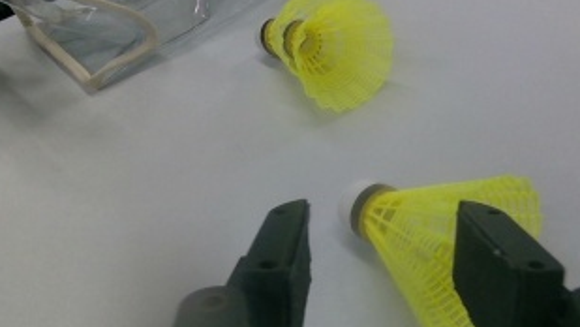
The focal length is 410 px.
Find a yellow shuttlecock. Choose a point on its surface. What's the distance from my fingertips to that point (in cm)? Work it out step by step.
Where the fingertips would meet: pixel (379, 229), depth ≈ 11.2 cm
Yellow shuttlecock: pixel (325, 34), depth ≈ 27.1 cm
Ahead = object depth - fingertip depth = 27.1 - 11.2 = 15.9 cm
Right of the fingertips ≈ -2.3 cm
Down from the fingertips ≈ -12.0 cm
Total distance = sqrt(ahead^2 + right^2 + down^2) = sqrt(15.9^2 + (-2.3)^2 + (-12.0)^2) = 20.1 cm
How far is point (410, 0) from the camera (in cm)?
32.4
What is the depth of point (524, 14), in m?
0.281
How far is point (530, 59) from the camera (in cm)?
25.1
